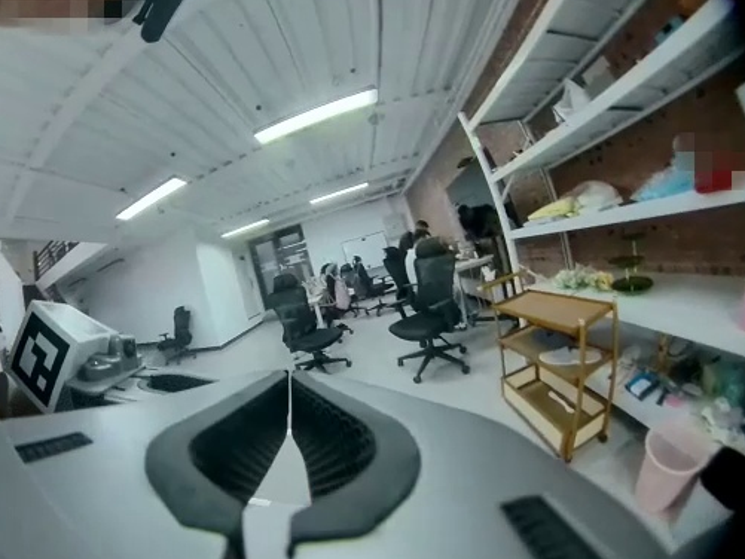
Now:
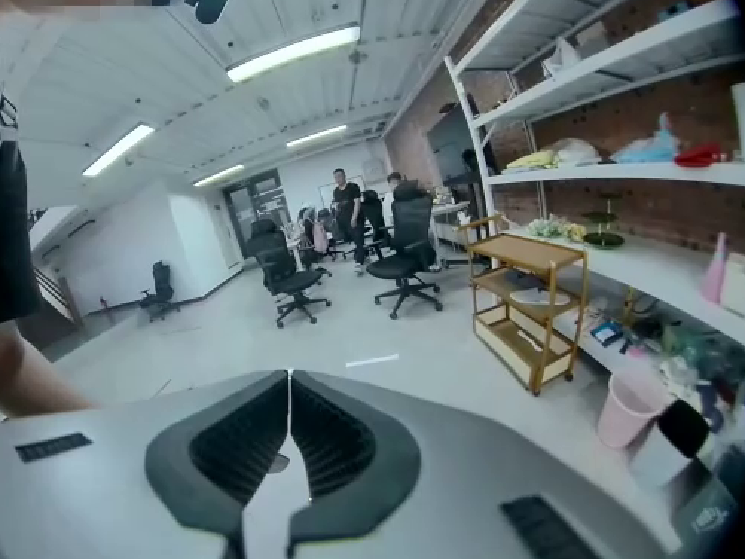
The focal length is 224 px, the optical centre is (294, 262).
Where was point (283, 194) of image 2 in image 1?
[306, 248]
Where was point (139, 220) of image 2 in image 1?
[165, 265]
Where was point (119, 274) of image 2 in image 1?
[141, 314]
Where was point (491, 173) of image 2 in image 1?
[513, 226]
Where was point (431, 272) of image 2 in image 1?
[457, 331]
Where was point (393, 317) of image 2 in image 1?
[417, 381]
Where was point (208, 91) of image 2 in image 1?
[238, 150]
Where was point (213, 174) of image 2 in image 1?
[239, 227]
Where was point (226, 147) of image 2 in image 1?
[253, 202]
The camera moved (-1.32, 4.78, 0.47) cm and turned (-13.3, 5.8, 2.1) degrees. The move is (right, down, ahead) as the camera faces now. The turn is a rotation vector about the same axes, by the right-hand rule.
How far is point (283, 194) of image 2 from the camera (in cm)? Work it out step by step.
In image 1: (306, 248)
Lens distortion: small
With the camera's turn undone = (306, 248) rotated by (13.3, -5.8, -2.1) degrees = (282, 194)
Parallax in x = 282 - 283 = -1 px, too small to triangulate
Depth by eye: about 478.2 cm
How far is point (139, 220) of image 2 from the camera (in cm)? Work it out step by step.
In image 1: (165, 265)
Lens distortion: too large to triangulate
Depth by eye: about 408.0 cm
